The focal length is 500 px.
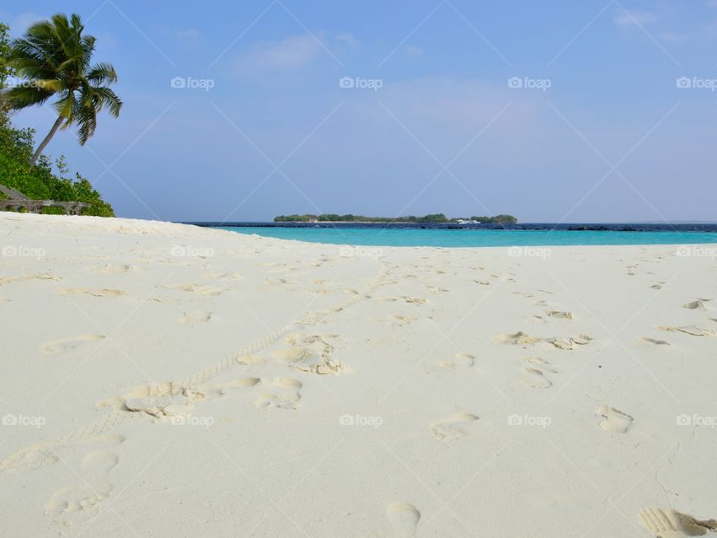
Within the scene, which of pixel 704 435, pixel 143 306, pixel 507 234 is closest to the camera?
pixel 704 435

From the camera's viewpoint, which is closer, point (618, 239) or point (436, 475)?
point (436, 475)

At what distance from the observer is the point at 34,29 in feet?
70.6

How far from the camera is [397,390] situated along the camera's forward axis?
2.63 metres

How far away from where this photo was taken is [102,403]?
2.30 metres

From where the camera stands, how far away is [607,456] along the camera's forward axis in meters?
2.05

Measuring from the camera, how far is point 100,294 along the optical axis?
381 cm

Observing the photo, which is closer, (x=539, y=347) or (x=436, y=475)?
(x=436, y=475)

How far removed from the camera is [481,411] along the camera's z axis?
7.93 feet

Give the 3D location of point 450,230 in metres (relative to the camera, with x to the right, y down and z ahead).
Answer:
(9.17, -3.83, 50.00)

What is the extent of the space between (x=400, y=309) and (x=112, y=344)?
223 cm

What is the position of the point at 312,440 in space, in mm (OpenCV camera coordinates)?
(-195, 721, 2085)

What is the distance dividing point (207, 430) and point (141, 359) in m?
0.93

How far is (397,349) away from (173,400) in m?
1.44

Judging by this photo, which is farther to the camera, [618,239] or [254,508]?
[618,239]

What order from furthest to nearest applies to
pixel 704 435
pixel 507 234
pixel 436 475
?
pixel 507 234 → pixel 704 435 → pixel 436 475

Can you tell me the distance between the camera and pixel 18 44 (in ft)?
71.6

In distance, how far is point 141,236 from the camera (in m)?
8.41

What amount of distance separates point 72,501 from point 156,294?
2.52 m

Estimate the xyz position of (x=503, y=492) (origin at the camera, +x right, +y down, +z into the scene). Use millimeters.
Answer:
(518, 801, 1794)

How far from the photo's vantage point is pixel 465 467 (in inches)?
76.1

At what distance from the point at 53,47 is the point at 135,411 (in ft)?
84.3

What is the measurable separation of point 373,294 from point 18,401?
9.89 feet
